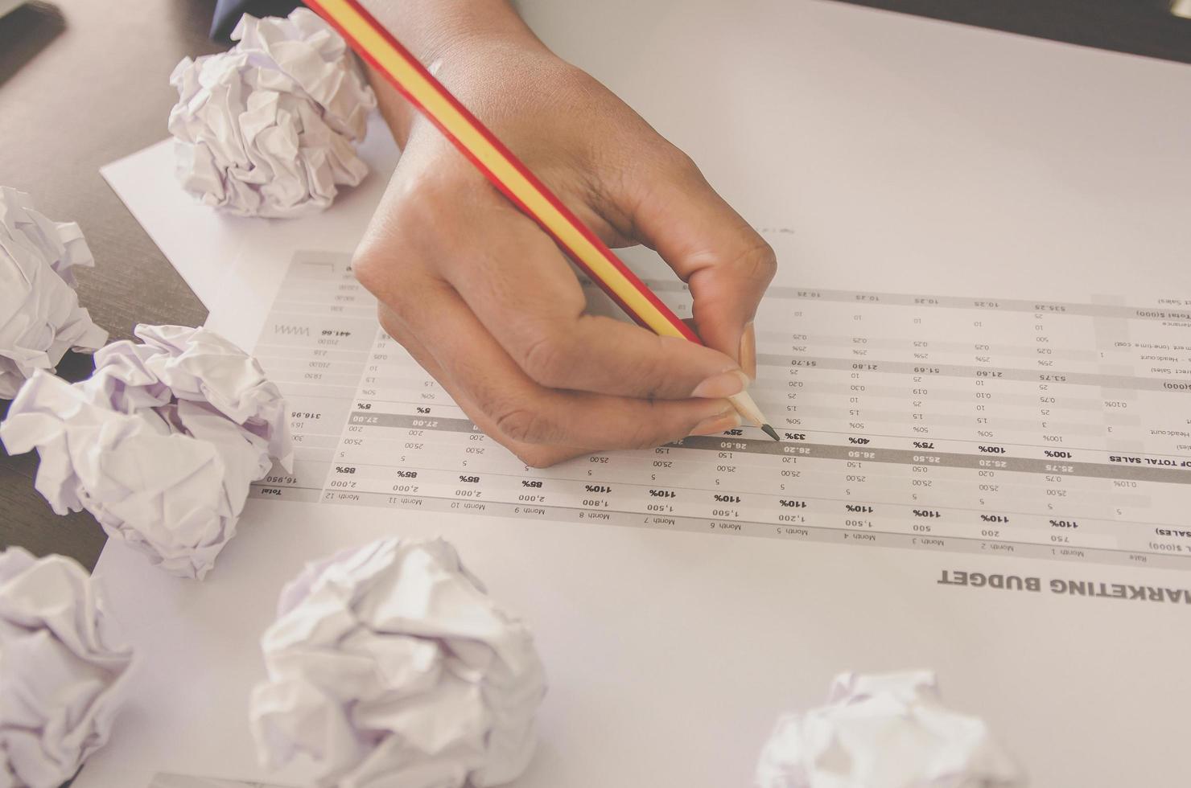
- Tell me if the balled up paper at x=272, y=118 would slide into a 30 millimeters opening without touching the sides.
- nope
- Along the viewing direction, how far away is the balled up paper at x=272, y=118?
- 0.418 meters
